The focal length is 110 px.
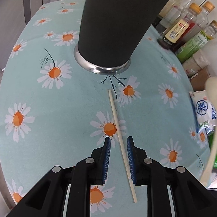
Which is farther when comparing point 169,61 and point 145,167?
point 169,61

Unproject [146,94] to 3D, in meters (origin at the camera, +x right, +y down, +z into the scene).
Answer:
(0.071, -0.027, 0.196)

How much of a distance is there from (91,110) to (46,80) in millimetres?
93

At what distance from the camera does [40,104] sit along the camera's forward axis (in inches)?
5.69

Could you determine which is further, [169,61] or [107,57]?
[169,61]

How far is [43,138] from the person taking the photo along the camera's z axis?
131 mm

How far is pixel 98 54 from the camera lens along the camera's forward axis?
0.514 feet

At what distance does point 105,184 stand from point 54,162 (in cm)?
7.8

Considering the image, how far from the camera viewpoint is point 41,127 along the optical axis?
13.5cm

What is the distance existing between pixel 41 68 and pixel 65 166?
167mm

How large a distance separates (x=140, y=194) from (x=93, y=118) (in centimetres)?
14.6

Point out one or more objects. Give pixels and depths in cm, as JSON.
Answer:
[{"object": "single pale chopstick", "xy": [117, 122], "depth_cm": 16.2}, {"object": "black utensil cup", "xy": [117, 24], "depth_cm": 10.3}]

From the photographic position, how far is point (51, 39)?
190mm

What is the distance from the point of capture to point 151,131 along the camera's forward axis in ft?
0.570

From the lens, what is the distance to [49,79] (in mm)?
161

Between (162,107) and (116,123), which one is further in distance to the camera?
(162,107)

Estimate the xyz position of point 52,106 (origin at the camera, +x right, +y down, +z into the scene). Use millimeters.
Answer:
(-84, -3, 149)

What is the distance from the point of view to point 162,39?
0.264 m
